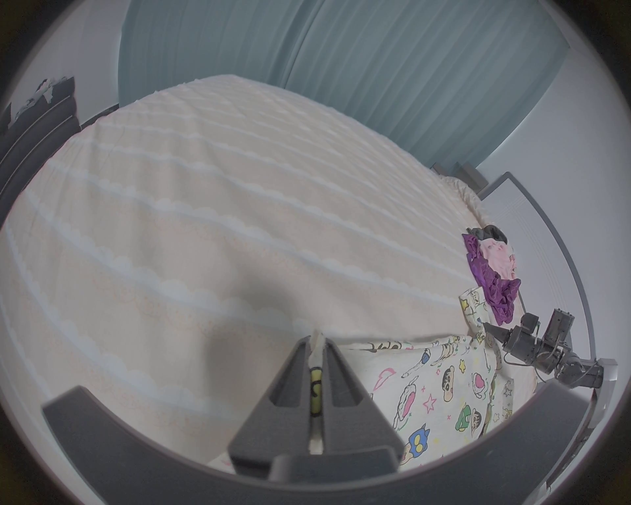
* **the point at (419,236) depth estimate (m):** 0.326
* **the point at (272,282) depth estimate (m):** 0.153
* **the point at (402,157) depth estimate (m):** 0.678
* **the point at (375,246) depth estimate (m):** 0.243
